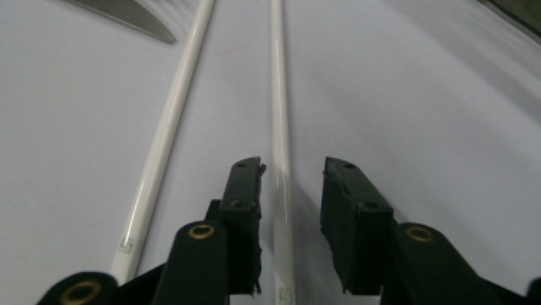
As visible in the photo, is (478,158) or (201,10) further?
(201,10)

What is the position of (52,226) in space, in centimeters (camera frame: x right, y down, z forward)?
(-8.4, 2.9, 11.6)

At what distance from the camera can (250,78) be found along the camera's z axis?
0.135m

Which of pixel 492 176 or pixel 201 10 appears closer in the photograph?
pixel 492 176

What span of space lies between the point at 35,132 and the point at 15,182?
0.022 meters

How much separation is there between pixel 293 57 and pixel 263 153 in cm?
4.7

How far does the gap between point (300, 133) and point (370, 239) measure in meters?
0.064

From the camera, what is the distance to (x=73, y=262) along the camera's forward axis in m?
0.111

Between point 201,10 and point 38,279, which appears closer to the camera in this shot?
point 38,279

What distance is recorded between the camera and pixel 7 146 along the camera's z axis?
0.422ft

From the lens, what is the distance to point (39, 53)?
0.145 meters

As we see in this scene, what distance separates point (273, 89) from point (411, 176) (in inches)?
2.54

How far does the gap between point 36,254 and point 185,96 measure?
0.274 feet

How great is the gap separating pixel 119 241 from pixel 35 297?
0.114ft

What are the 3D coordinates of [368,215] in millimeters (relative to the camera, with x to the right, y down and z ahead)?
(21, 14, 68)

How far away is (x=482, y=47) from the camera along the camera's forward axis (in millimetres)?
136

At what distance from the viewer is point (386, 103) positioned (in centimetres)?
12.8

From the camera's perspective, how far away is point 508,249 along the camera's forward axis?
0.107 metres

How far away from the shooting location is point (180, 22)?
0.148 meters

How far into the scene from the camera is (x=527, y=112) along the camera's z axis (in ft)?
0.409

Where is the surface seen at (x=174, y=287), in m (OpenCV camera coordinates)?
(-0.017, 0.024, 0.053)
